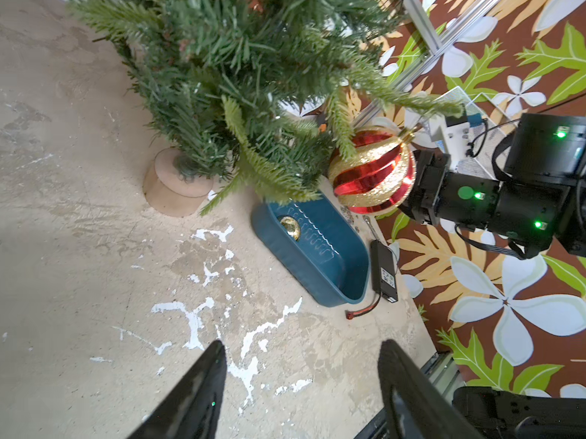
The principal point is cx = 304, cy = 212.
<question>Find the tree in the camera frame (x right, y down, z forward) and report its coordinates in centimeters.</question>
<answer>(-4.8, -9.0, 15.8)</answer>
<question>What move, in centimeters along the camera axes (x right, y down, z forward), would bring the gripper's fingertips exactly to the gold ball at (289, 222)?</question>
<answer>(-2.5, -3.6, 33.2)</answer>
<question>camera frame (x right, y down, z forward): where is the red-and-gold striped ornament relative to the fingertip point, in centimeters?</question>
<answer>(5.5, -7.5, 10.9)</answer>
